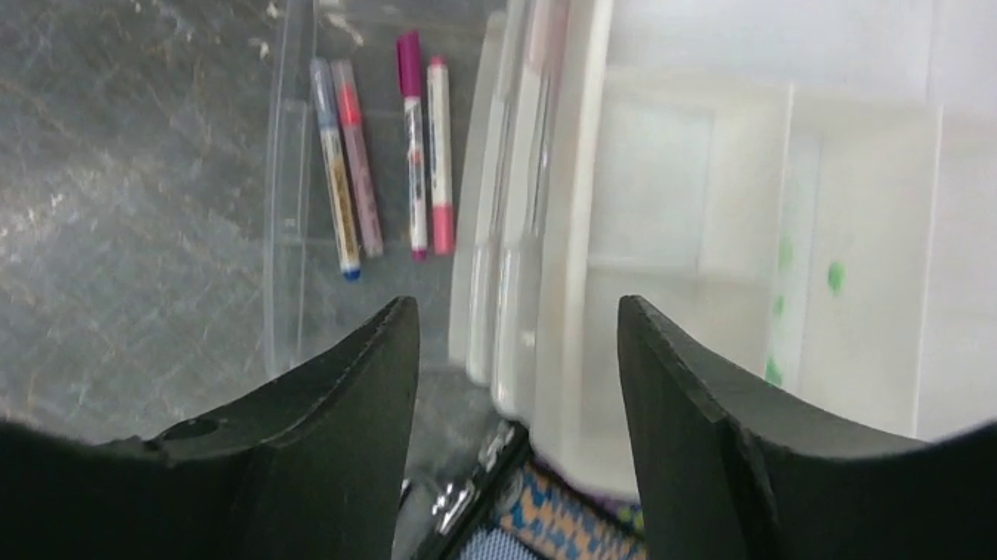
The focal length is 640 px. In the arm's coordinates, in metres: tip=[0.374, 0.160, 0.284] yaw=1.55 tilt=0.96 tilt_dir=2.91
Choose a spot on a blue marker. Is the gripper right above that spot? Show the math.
Blue marker: at (322, 77)
Spot straight below the gripper: (402, 280)
Gap right in the image: about -0.051 m
Gap up in the image: about 0.124 m
Image right, in the arm's axes = (cos(yaw), sin(yaw)) = (cos(1.55), sin(1.55)) = (0.021, 1.000)
Image up, in the arm's axes = (-sin(yaw), cos(yaw)) = (-1.000, 0.021)
Move = gap right * image right + gap up * image up = -0.051 * (0.021, 1.000) + 0.124 * (-1.000, 0.021) = (-0.125, -0.048) m
New position = tip + move = (0.374, 0.160) + (-0.125, -0.048) = (0.249, 0.112) m
Length of the move = sqrt((-0.125)^2 + (-0.048)^2) = 0.134 m
Lined up (within 0.02 m)? 0.134 >= 0.02, so no
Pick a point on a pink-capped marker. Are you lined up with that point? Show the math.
Pink-capped marker: at (409, 42)
Spot straight below the gripper: (402, 280)
Gap right in the image: about 0.001 m
Gap up in the image: about 0.148 m
Image right, in the arm's axes = (cos(yaw), sin(yaw)) = (cos(1.55), sin(1.55)) = (0.021, 1.000)
Image up, in the arm's axes = (-sin(yaw), cos(yaw)) = (-1.000, 0.021)
Move = gap right * image right + gap up * image up = 0.001 * (0.021, 1.000) + 0.148 * (-1.000, 0.021) = (-0.148, 0.004) m
New position = tip + move = (0.374, 0.160) + (-0.148, 0.004) = (0.226, 0.164) m
Length of the move = sqrt((-0.148)^2 + 0.004^2) = 0.148 m
Lined up (within 0.02 m)? 0.148 >= 0.02, so no
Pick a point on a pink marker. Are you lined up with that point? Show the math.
Pink marker: at (439, 79)
Spot straight below the gripper: (402, 280)
Gap right in the image: about 0.020 m
Gap up in the image: about 0.127 m
Image right, in the arm's axes = (cos(yaw), sin(yaw)) = (cos(1.55), sin(1.55)) = (0.021, 1.000)
Image up, in the arm's axes = (-sin(yaw), cos(yaw)) = (-1.000, 0.021)
Move = gap right * image right + gap up * image up = 0.020 * (0.021, 1.000) + 0.127 * (-1.000, 0.021) = (-0.127, 0.023) m
New position = tip + move = (0.374, 0.160) + (-0.127, 0.023) = (0.247, 0.183) m
Length of the move = sqrt((-0.127)^2 + 0.023^2) = 0.129 m
Lined up (within 0.02 m)? 0.129 >= 0.02, so no
